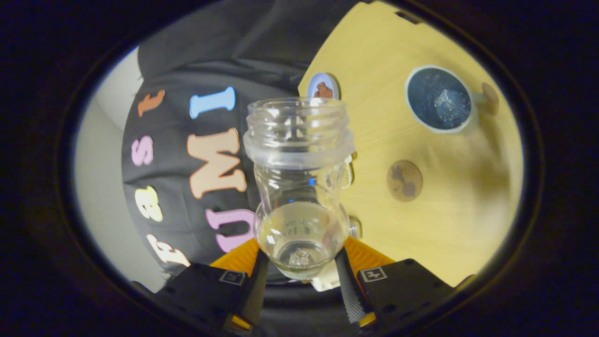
Need the farther of pixel 302,264 and pixel 233,224 from the camera.
[A] pixel 302,264
[B] pixel 233,224

B

From this vantage point, how far off is pixel 379,194?
[A] 172 mm
[B] 309 mm
[C] 996 mm
[D] 555 mm

B

Pixel 414,256 to pixel 302,264, how far?
[A] 266 mm
[B] 148 mm

A

Of pixel 210,179 and pixel 322,253, which is a longer way from the camera?
[A] pixel 210,179
[B] pixel 322,253

A

Say how much deeper pixel 414,256 sits than pixel 319,225.
[A] 174 mm
[B] 103 mm

B

